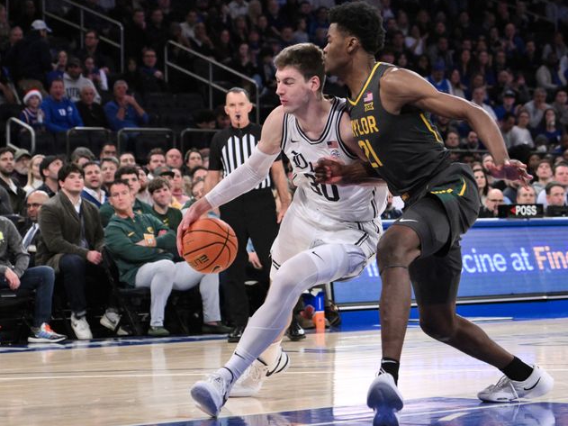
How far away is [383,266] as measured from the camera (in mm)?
5195

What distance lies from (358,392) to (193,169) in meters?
7.85

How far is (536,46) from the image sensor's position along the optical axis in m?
25.3

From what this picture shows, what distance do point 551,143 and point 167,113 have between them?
763cm

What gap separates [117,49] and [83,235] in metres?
8.05

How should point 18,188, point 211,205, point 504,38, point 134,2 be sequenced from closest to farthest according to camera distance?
point 211,205 < point 18,188 < point 134,2 < point 504,38

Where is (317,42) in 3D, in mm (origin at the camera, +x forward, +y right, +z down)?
(21080, 626, -3199)

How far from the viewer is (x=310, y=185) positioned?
6298mm

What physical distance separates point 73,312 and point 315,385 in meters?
4.96

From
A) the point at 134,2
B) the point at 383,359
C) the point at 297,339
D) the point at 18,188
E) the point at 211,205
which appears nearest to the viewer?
the point at 383,359

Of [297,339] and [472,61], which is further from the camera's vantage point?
[472,61]

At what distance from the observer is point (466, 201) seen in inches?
216

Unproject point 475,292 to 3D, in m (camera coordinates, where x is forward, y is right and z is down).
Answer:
(13.47, 2.31, 0.95)

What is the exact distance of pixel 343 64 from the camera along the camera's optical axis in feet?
18.8

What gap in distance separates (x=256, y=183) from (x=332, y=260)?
32.0 inches

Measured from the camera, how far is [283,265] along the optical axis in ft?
19.1

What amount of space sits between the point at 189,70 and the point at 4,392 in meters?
13.1

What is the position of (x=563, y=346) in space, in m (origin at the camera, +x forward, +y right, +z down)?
(9.36, 2.33, 1.11)

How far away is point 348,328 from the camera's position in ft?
39.5

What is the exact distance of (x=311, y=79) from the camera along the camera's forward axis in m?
6.11

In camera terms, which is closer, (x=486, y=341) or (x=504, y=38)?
(x=486, y=341)

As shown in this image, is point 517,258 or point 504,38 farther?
point 504,38

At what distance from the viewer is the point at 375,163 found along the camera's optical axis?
5.63 m
